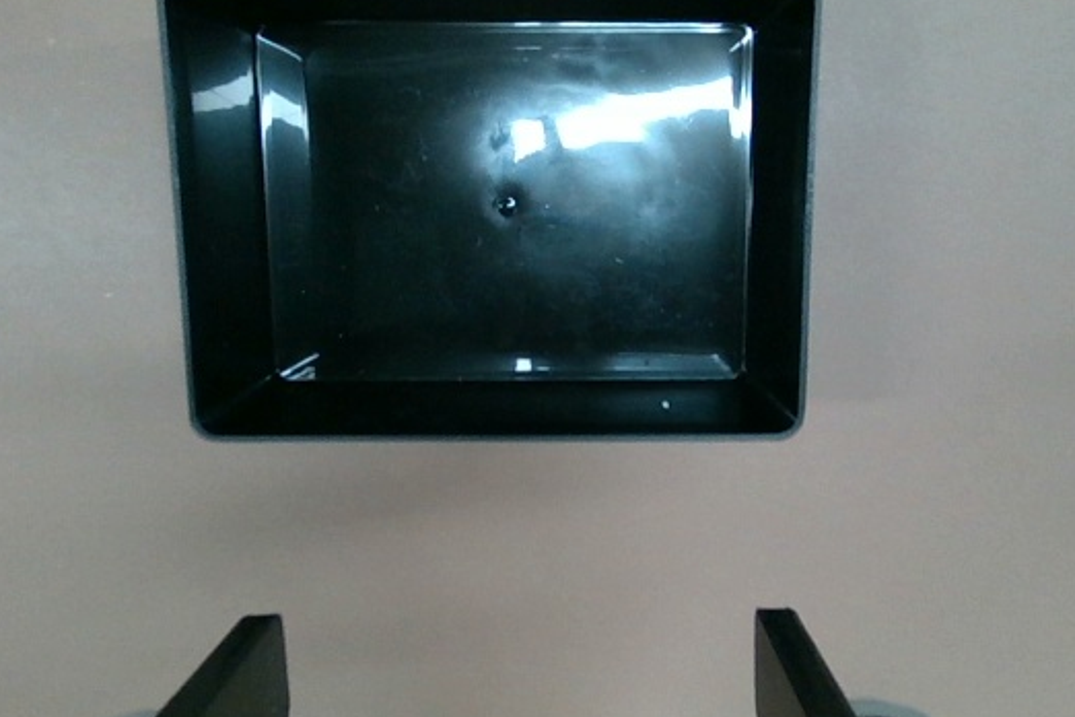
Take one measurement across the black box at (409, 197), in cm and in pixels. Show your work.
Actual size ~ 32.4 cm
Endpoints: (176, 197), (808, 197)
Apparent size = 808 - 176 = 632 px
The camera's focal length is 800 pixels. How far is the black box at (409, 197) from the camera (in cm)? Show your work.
Distance = focal length * actual size / apparent size = 800 * 32.4 / 632 = 41.0 cm
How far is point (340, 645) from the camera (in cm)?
54.1
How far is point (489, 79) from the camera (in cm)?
47.7
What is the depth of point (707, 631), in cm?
53.6
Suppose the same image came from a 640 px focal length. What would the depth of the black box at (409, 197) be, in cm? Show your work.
Distance = focal length * actual size / apparent size = 640 * 32.4 / 632 = 32.8 cm
